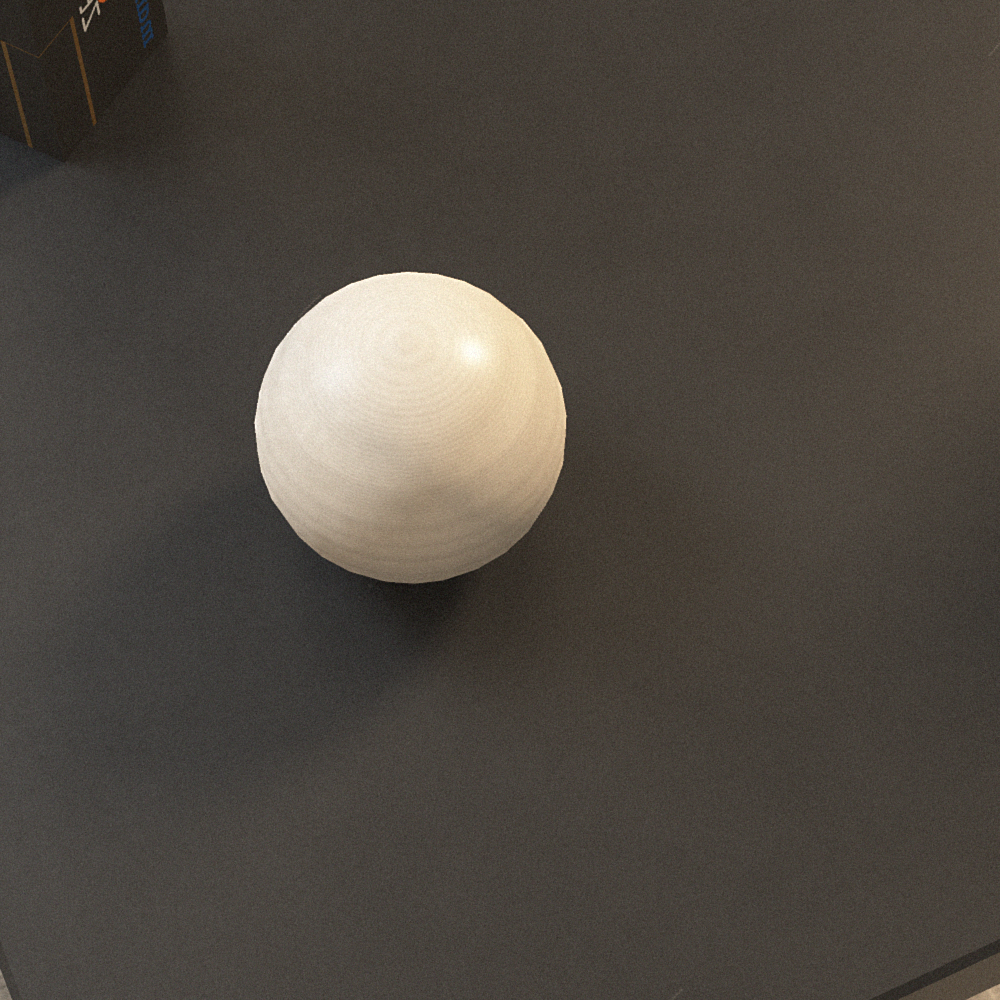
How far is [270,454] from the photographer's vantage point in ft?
1.699

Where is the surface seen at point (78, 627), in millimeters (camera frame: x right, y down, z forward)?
(-93, 28, 547)

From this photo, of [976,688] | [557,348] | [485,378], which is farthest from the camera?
[557,348]

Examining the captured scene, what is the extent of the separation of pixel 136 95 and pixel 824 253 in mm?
176

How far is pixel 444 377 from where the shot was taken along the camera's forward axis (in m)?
0.502

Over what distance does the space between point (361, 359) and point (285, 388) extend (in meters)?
0.020

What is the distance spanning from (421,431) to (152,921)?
0.381 ft

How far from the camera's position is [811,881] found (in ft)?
1.697

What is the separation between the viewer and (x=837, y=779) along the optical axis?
52.9 cm

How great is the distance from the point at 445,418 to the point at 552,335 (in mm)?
91

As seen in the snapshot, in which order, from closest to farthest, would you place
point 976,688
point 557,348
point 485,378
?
1. point 485,378
2. point 976,688
3. point 557,348

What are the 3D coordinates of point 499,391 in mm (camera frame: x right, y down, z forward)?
(0, -22, 507)

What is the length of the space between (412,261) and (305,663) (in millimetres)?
110

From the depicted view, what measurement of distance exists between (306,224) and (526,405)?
115 millimetres

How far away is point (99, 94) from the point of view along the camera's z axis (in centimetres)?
61.2

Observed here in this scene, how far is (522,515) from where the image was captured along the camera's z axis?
1.705ft

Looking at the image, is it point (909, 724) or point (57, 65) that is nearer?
point (909, 724)

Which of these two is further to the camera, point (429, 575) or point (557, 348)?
point (557, 348)

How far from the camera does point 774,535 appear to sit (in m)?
0.559

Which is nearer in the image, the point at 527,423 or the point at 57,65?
the point at 527,423

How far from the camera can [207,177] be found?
1.998 feet

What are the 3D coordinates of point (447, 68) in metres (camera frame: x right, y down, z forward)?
(-0.013, -0.109, 0.626)

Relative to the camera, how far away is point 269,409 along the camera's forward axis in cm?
51.8
